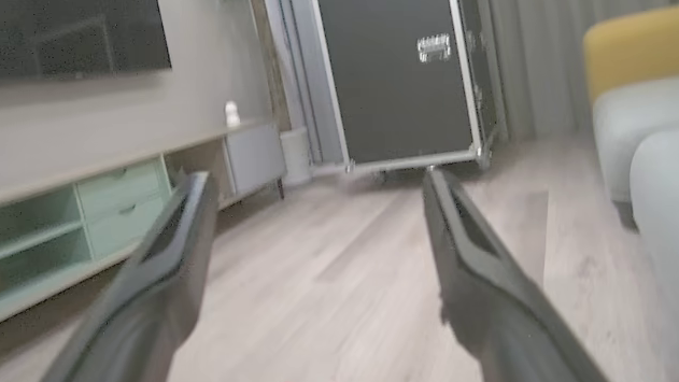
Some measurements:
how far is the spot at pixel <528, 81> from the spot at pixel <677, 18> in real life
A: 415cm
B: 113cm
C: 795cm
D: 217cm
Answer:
B: 113cm
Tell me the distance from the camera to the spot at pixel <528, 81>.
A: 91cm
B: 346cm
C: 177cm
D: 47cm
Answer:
B: 346cm
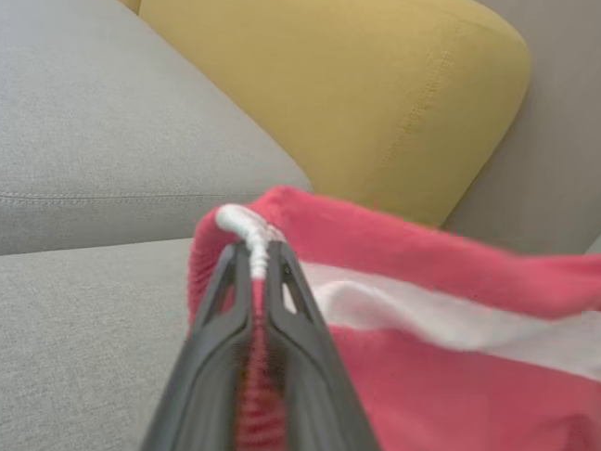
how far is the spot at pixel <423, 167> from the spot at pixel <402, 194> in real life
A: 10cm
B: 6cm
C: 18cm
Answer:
B: 6cm
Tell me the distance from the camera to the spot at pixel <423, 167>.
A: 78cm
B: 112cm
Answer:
A: 78cm
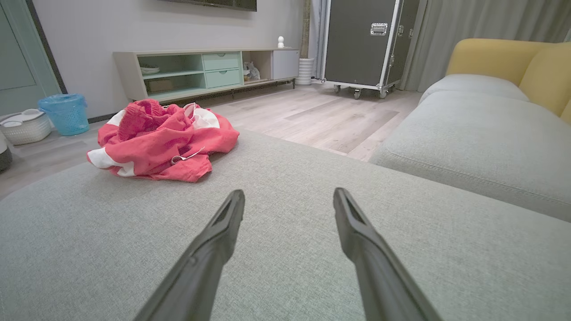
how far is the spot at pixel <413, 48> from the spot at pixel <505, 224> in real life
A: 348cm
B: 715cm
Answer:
A: 348cm
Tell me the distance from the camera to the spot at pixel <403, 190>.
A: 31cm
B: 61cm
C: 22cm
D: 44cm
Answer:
A: 31cm
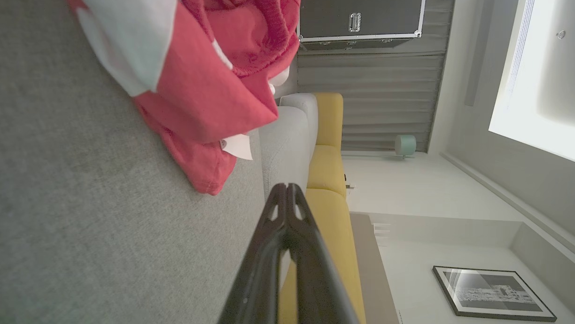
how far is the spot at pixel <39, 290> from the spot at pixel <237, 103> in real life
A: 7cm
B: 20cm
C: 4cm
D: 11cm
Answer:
D: 11cm
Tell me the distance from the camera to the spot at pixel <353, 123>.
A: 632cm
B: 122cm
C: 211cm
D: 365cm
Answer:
D: 365cm
